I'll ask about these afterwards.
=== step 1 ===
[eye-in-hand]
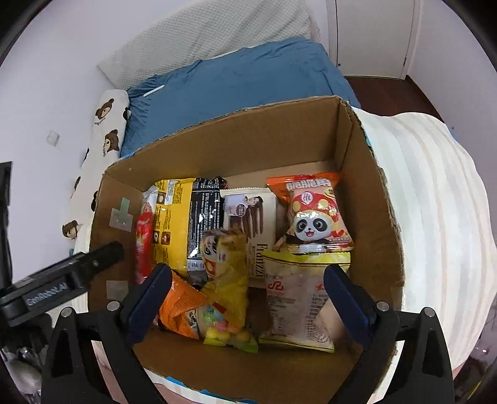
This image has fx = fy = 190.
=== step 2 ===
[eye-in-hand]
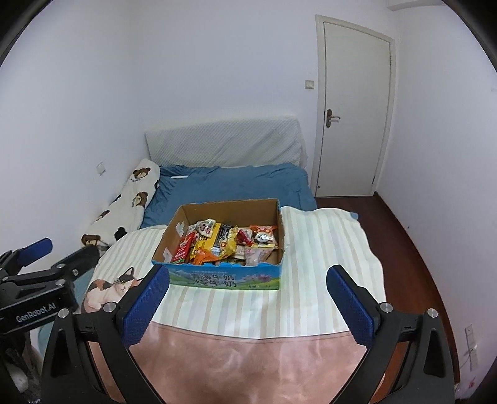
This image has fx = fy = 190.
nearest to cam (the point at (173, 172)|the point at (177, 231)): The point at (177, 231).
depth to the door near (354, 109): 138.0 cm.
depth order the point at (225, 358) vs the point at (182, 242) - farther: The point at (182, 242).
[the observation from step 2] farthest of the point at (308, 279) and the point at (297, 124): The point at (297, 124).
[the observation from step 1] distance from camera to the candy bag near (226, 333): 19.6 cm.
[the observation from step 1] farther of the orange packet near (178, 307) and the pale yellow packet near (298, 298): The orange packet.
